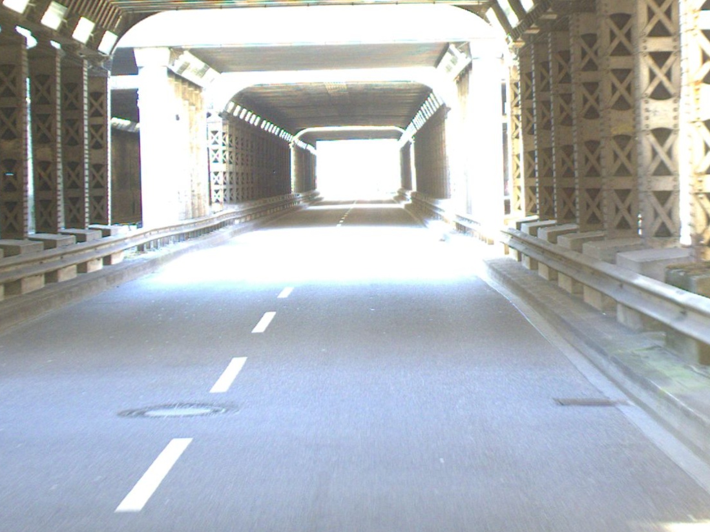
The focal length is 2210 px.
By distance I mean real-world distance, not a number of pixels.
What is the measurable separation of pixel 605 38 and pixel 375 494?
678 inches

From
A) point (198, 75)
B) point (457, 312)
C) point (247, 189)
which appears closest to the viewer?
point (457, 312)

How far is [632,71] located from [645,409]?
981 cm

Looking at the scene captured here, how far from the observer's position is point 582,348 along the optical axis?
19754 mm

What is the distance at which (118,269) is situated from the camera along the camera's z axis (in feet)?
114

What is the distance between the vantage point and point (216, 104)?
202ft

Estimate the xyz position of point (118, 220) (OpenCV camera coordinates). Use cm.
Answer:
(-434, -83, 4074)

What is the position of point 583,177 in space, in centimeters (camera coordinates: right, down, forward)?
(319, -124, 3090)

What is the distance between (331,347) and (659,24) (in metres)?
4.38

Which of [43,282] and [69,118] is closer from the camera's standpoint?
[43,282]

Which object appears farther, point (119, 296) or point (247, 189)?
point (247, 189)

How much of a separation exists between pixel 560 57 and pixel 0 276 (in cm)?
1178

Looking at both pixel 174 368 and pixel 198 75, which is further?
pixel 198 75

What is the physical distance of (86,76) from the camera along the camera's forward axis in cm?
3746

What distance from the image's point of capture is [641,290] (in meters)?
19.6

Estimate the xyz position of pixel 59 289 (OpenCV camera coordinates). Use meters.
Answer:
(-3.81, 0.30, 28.66)

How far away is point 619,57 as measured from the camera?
79.4 feet

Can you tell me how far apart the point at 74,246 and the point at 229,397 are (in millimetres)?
15448

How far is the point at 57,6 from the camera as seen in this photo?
31.9m

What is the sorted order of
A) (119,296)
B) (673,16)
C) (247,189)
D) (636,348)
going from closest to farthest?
1. (636,348)
2. (673,16)
3. (119,296)
4. (247,189)

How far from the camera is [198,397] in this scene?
1586 cm

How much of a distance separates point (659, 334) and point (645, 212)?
20.4ft

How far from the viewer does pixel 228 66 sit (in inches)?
2329
